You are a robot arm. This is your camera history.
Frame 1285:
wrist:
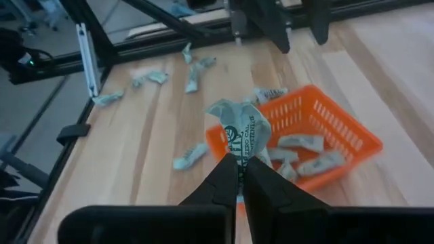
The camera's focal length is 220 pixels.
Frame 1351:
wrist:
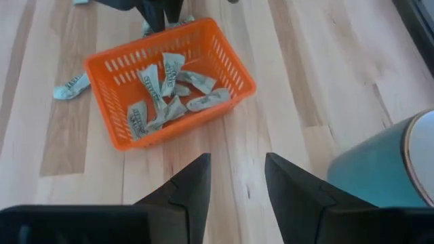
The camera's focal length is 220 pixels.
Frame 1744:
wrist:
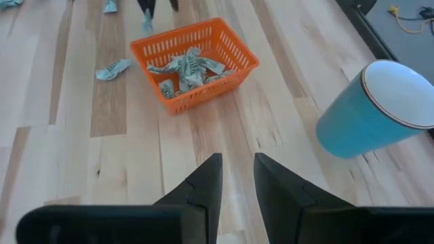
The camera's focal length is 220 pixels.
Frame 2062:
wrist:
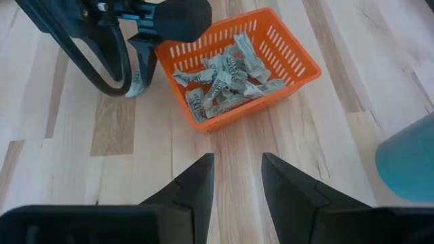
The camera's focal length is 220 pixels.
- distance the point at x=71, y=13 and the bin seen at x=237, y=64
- 17.5 cm
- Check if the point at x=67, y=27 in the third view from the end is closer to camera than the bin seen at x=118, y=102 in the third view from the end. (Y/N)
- N
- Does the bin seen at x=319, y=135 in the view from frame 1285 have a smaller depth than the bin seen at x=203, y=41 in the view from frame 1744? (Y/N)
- Y
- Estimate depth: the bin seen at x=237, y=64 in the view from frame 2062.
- 27.6 cm
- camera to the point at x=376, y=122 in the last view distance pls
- 27.8 cm
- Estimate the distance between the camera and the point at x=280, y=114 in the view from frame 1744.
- 34.8 cm
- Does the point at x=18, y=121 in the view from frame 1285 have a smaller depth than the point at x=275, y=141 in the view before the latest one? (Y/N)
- N
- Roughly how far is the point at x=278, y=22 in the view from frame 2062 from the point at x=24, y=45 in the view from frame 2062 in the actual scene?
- 33.1 cm
